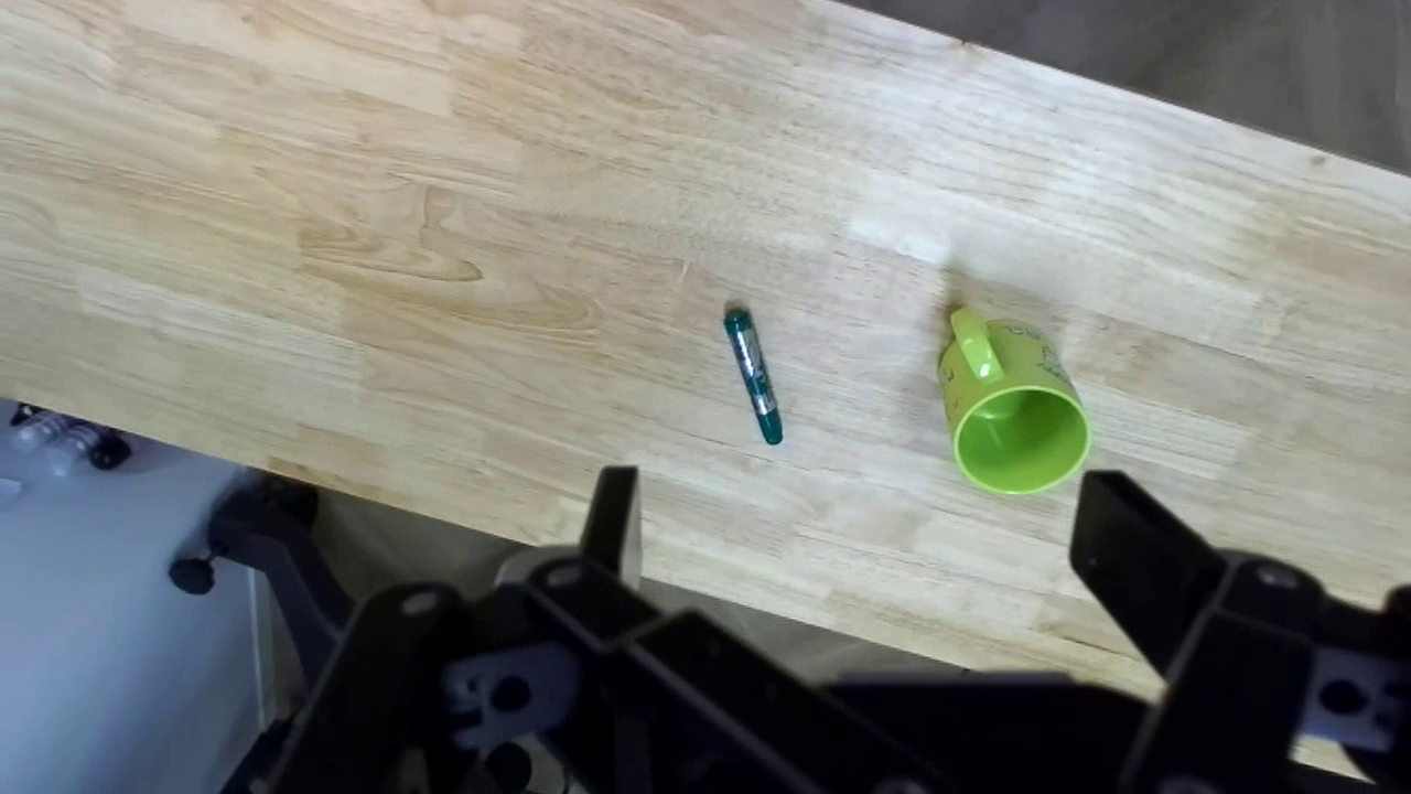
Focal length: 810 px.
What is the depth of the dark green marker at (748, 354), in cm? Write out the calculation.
Actual span ≈ 11.8 cm
Endpoints: (732, 304), (778, 443)
Span in the image = √((778 − 732)² + (443 − 304)²) = 146 px
Depth = focal length × actual span / span in the image = 810 × 11.8 / 146 = 65.5 cm
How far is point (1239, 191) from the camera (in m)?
0.513
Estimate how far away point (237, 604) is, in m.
1.773
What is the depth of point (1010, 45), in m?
1.148
